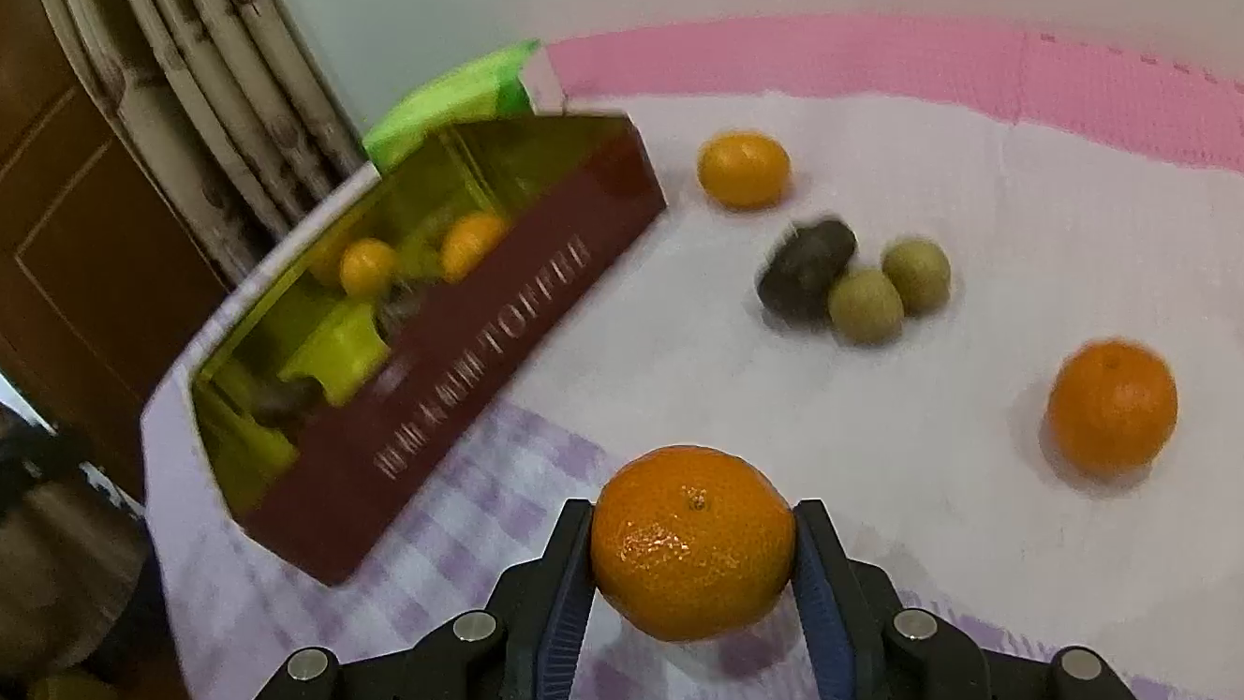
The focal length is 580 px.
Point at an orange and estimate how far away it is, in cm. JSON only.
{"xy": [694, 537], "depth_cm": 9.8}
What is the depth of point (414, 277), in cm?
24.6
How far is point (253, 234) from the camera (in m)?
0.923
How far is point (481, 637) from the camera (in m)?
0.073
